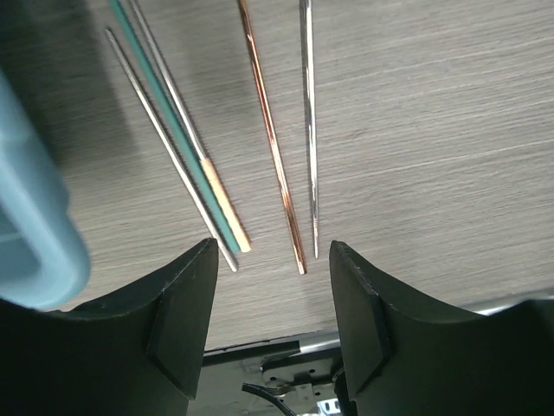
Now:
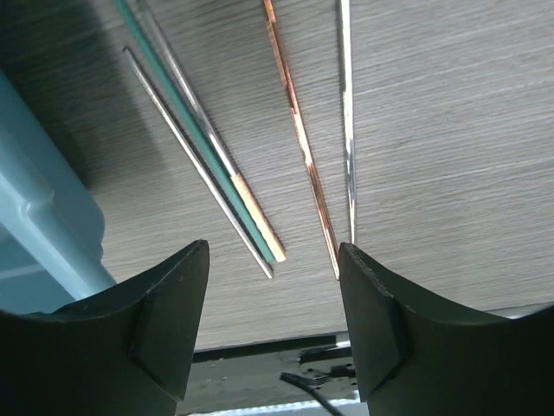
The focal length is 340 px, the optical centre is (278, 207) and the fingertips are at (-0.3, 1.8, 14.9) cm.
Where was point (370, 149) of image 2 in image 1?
[330, 139]
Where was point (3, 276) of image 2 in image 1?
out of view
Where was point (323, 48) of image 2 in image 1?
[288, 41]
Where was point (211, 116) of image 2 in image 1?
[185, 100]
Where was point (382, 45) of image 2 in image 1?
[339, 43]
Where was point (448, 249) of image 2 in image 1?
[403, 242]
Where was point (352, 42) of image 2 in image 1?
[314, 38]
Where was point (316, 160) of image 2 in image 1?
[281, 148]
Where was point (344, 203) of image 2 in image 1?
[306, 192]
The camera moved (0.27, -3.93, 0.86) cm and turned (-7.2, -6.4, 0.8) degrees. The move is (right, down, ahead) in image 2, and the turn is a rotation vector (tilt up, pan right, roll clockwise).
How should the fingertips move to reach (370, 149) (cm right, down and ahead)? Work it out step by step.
Same point in image 1: (330, 139)
Lens distortion: small
With the camera's turn undone = (330, 139) rotated by (7.2, 6.4, -0.8) degrees = (371, 90)
Shift in y = 90 - 149 = -59 px
Pixels from centre = 90 - 207 = -117 px
Depth = (focal length * move down - pixels from centre * move ahead) / shift = (340 * (-3.93) - (-117) * 0.86) / (-59) = (-1336.2 - (-100.62)) / (-59) = -1235.58 / (-59) = 20.9 cm
Right of the camera = (x - centre x) * depth / focal length = (370 - 278) * 20.9 / 340 = 5.7 cm
Down from the camera = (y - centre y) * depth / focal length = (149 - 207) * 20.9 / 340 = -3.6 cm
Offset = (right, down, depth) - fingertips = (5.7, -3.6, 20.9) - (-0.3, 1.8, 14.9) = (6.0, -5.4, 6.0) cm
Between the fingers? no
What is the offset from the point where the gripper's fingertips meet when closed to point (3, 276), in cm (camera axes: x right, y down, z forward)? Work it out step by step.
Same point in image 1: out of view, so can't triangulate
Depth ≈ 19.5 cm
Right of the camera ≈ -16.0 cm
Down from the camera ≈ 4.0 cm
Offset = (right, down, depth) - fingertips = (-16.0, 4.0, 19.5) - (-0.3, 1.8, 14.9) = (-15.7, 2.2, 4.6) cm
Between the fingers? no
